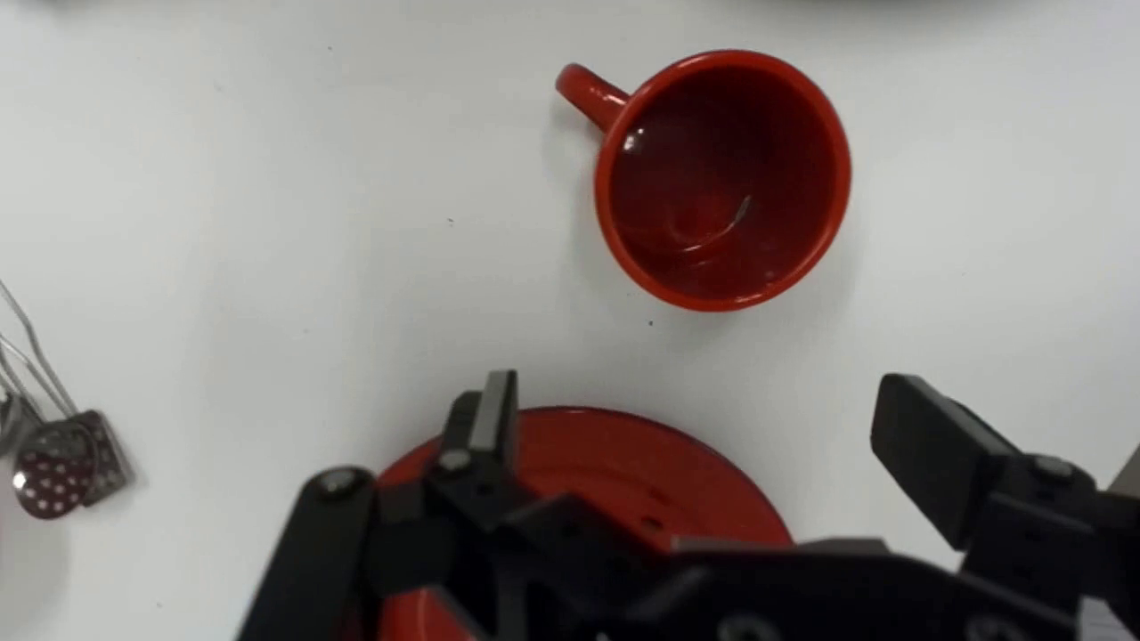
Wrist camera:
The true width of the cup is 9 cm.
In this image, the depth of the cup is roughly 31 cm.
